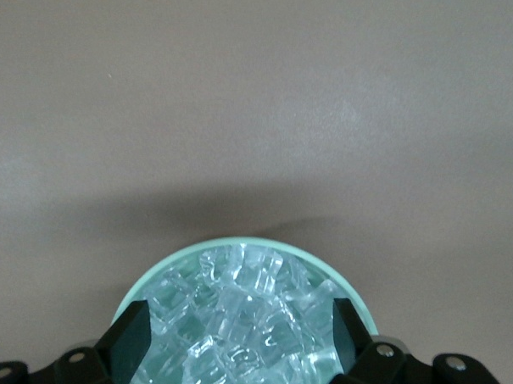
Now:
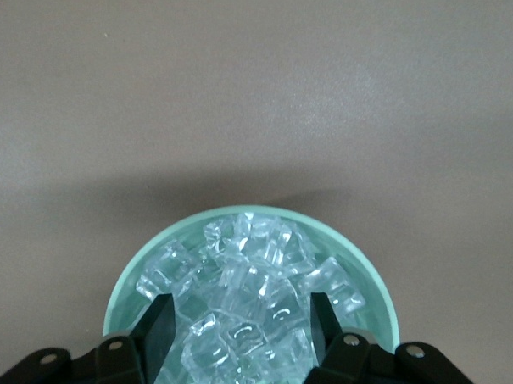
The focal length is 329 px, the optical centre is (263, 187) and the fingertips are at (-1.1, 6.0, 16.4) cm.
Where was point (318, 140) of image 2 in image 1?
[308, 171]
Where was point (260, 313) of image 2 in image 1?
[256, 337]
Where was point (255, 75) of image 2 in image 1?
[248, 111]
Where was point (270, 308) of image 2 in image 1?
[267, 332]
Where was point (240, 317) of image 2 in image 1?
[235, 341]
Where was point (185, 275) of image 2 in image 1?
[182, 301]
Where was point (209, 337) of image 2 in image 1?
[207, 359]
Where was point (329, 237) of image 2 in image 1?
[317, 267]
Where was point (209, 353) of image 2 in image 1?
[207, 375]
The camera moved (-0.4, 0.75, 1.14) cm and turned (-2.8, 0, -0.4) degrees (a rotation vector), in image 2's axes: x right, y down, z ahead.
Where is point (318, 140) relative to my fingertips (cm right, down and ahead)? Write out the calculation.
Match in image 1: (308, 171)
Lens distortion: small
Without the rotation = (308, 171) rotated by (2.8, 0, 0.4) degrees = (308, 155)
Disparity in y = 155 - 140 = 15 px
Pixels from centre = 155 - 187 = -32 px
Depth = (focal length × move down - pixels from centre × move ahead) / disparity = (329 × 0.75 - (-32) × 1.14) / 15 = (246.75 - (-36.48)) / 15 = 283.23 / 15 = 18.9 cm
Right of the camera = (x - centre x) × depth / focal length = (318 - 263) × 18.9 / 329 = 3.2 cm
Down from the camera = (y - centre y) × depth / focal length = (140 - 187) × 18.9 / 329 = -2.7 cm
From the fingertips = (right, down, depth) - fingertips = (3.2, -2.7, 18.9) - (-1.1, 6.0, 16.4) = (4.3, -8.7, 2.5) cm
If I closed now, would that point be between the fingertips? no
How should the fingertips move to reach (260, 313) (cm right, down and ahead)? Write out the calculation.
Match in image 1: (256, 337)
Lens distortion: small
Without the rotation = (256, 337) rotated by (2.8, 0, 0.4) degrees = (255, 318)
Disparity in x = 255 - 260 = -5 px, too small to triangulate
Estimated depth ≈ 17.2 cm
Right of the camera = (x - centre x) × depth / focal length = (260 - 263) × 17.2 / 329 = -0.2 cm
Down from the camera = (y - centre y) × depth / focal length = (313 - 187) × 17.2 / 329 = 6.6 cm
From the fingertips = (right, down, depth) - fingertips = (-0.2, 6.6, 17.2) - (-1.1, 6.0, 16.4) = (0.9, 0.6, 0.8) cm
If I closed now, would that point be between the fingertips? maybe
